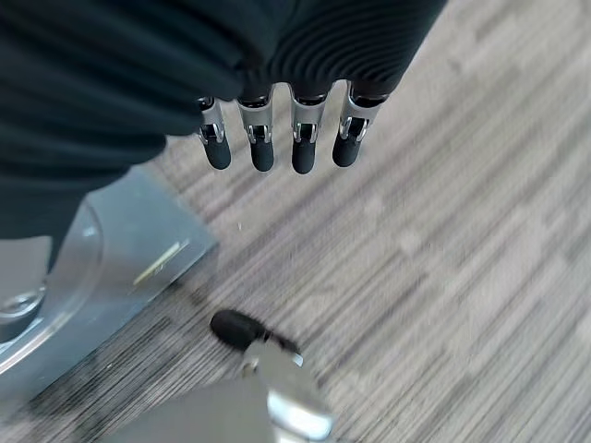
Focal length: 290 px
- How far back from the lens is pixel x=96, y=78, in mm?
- 67 mm
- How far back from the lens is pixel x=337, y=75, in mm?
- 81 mm
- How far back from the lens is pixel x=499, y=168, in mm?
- 645 mm
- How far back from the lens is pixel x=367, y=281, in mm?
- 588 mm
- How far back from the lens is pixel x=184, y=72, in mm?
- 66 mm
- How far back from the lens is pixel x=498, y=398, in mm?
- 553 mm
